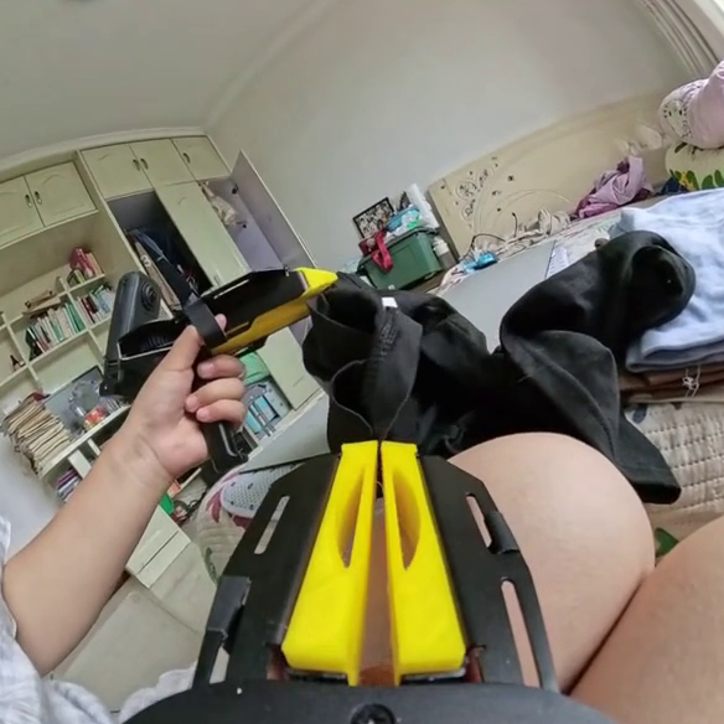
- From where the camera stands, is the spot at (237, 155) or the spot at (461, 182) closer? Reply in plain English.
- Out of the spot at (237, 155) and the spot at (461, 182), closest to the camera is the spot at (461, 182).
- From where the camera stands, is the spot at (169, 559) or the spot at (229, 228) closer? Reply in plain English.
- Out of the spot at (169, 559) and the spot at (229, 228), closest to the camera is the spot at (169, 559).
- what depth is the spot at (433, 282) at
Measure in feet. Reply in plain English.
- From where the picture was taken, the spot at (433, 282) is about 8 feet away.
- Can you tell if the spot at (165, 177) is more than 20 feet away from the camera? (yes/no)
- no
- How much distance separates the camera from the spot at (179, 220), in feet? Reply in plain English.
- The spot at (179, 220) lies at roughly 10 feet from the camera.
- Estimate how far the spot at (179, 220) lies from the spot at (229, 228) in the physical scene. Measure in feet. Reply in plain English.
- The estimated distance from the spot at (179, 220) to the spot at (229, 228) is 2 feet.
